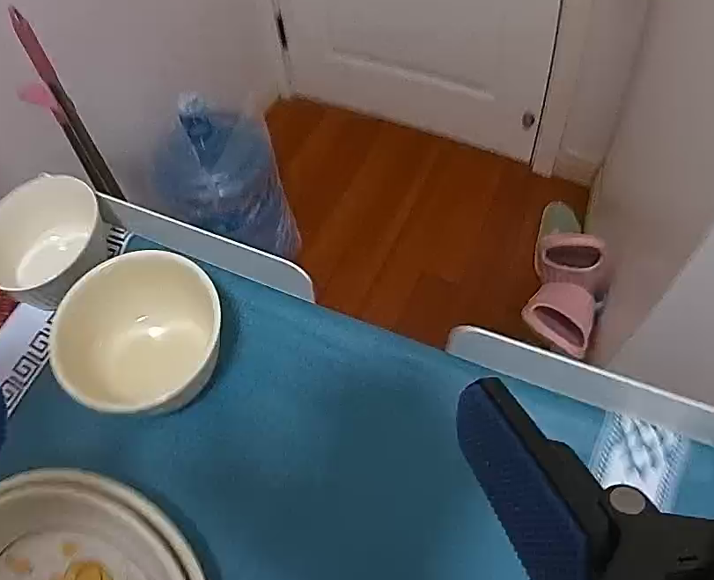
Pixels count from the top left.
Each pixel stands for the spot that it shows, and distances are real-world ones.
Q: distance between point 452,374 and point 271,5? 132.3 centimeters
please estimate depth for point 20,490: 27.2 centimeters
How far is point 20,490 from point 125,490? 7.0 centimeters
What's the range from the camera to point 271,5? 133.8 centimeters
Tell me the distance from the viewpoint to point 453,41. 122.4 centimeters
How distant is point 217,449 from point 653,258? 49.7 centimeters
